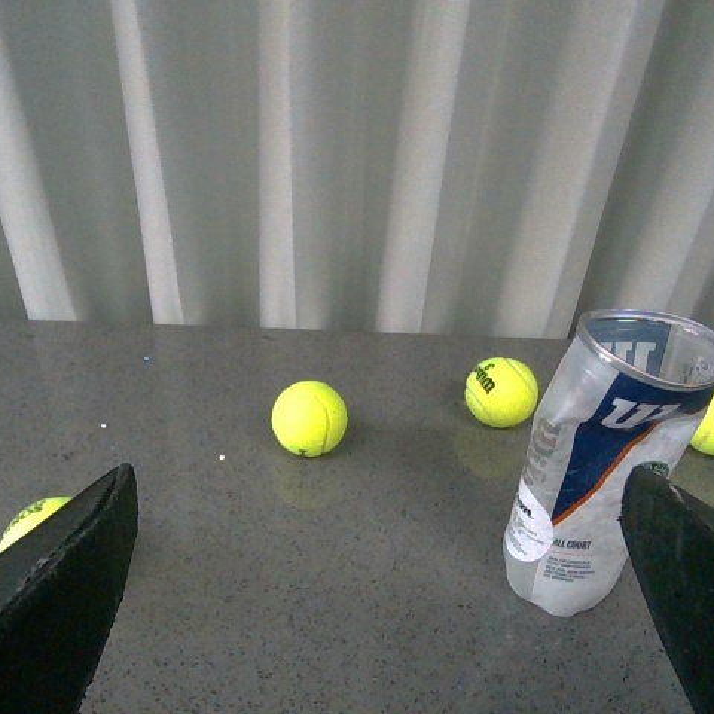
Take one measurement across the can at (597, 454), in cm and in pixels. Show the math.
Physical size ≈ 21.3 cm
Edge pixels: (525, 600), (668, 314)
Apparent size = √((668 − 525)² + (600 − 314)²) = 320 px
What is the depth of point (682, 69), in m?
0.600
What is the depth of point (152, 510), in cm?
47.5
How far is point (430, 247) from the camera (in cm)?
68.2
